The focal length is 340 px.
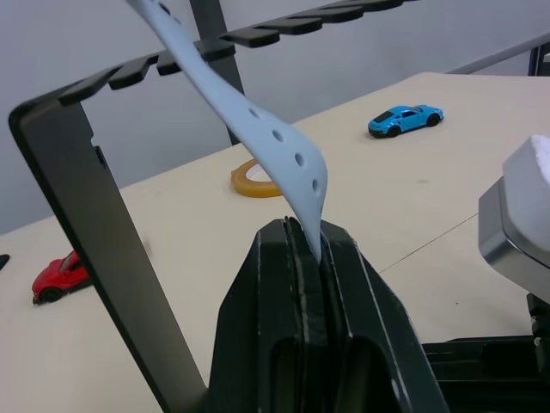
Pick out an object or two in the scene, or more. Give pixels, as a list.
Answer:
- pale strap (259,129)
- stand (82,216)

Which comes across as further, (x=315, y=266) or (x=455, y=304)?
(x=455, y=304)

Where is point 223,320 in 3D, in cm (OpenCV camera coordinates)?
(-0.9, 2.1, 6.1)

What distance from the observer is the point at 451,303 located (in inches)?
8.10

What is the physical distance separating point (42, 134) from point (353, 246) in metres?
0.07

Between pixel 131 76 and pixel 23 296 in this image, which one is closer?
pixel 131 76

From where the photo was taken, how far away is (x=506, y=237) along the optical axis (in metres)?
0.09

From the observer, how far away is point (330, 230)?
0.251 ft

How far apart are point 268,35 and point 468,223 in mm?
257

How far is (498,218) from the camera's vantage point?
0.09 m

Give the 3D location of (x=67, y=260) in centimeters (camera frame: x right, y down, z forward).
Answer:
(-20.0, 5.2, 33.0)

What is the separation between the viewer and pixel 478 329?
186 millimetres

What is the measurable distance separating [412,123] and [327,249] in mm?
443

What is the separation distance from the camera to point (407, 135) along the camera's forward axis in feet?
1.50

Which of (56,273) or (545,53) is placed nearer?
(56,273)

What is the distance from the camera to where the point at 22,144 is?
65mm

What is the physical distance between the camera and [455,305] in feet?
0.67
